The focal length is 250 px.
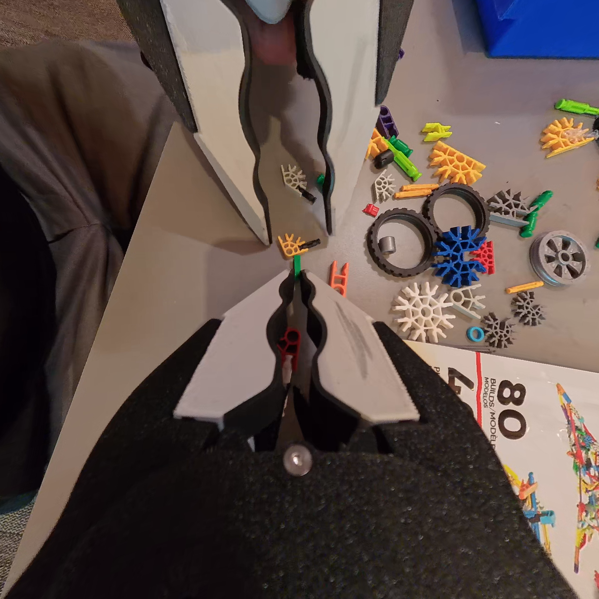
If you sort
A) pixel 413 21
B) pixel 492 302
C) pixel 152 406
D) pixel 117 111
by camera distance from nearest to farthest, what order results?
1. pixel 152 406
2. pixel 492 302
3. pixel 413 21
4. pixel 117 111

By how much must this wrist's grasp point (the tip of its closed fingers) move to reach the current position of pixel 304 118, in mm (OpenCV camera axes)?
(3, -109, 19)

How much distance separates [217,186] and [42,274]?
0.188 m

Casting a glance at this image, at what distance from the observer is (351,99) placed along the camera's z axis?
0.101 metres

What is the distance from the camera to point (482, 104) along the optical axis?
0.619ft

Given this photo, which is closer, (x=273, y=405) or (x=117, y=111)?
(x=273, y=405)

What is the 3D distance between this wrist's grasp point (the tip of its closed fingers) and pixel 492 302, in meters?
0.128

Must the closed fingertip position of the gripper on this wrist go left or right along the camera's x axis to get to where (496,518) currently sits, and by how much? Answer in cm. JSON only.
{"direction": "right", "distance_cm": 3.6}

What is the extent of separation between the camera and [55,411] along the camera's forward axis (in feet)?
0.706

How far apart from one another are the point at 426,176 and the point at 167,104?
31.2 cm

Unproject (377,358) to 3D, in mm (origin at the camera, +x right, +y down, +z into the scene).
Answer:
(25, 19, 80)

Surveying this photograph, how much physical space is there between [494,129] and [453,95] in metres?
0.040

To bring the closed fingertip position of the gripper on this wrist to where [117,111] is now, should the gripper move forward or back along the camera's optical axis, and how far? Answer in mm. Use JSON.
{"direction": "forward", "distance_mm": 124}

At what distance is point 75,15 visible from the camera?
96.6 cm

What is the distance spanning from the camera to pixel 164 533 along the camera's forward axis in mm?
42

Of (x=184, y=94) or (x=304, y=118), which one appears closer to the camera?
(x=184, y=94)

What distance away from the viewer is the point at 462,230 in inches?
6.26

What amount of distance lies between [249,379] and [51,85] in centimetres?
37.4

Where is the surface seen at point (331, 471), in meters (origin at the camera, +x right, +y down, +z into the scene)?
(0.006, 0.034, 0.050)

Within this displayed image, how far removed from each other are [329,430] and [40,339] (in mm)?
265

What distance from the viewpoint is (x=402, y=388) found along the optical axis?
71 millimetres

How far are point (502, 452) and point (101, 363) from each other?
0.738 ft

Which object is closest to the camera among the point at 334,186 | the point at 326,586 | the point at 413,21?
the point at 326,586

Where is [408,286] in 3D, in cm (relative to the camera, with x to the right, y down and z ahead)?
(7.0, -0.8, 16.1)

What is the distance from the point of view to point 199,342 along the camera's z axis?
85 millimetres

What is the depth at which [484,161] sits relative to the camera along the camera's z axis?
0.594ft

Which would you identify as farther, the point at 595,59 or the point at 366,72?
the point at 595,59
